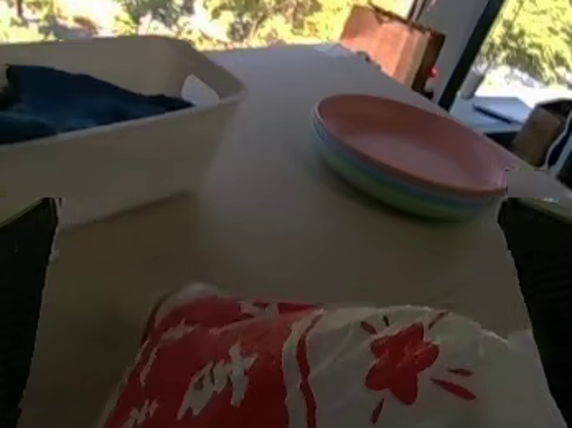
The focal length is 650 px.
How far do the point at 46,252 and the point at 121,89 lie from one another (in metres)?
0.377

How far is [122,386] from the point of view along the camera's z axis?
0.291 m

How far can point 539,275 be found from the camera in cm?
9.9

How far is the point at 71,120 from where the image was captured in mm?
413

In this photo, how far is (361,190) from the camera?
1.882 ft

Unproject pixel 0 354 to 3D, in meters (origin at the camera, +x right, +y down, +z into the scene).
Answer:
(-0.033, 0.017, 0.074)

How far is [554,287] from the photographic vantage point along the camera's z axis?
9.5cm

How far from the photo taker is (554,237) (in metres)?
0.096

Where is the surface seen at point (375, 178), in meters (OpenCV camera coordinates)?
(0.074, -0.031, 0.562)

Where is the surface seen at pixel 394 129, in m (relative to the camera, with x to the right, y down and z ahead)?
(0.114, -0.091, 0.699)

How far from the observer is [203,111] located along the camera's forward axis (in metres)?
0.425

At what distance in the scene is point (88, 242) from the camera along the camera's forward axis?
15.93 inches

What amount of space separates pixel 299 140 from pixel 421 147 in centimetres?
14.7

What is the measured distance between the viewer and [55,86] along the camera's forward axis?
0.422 meters
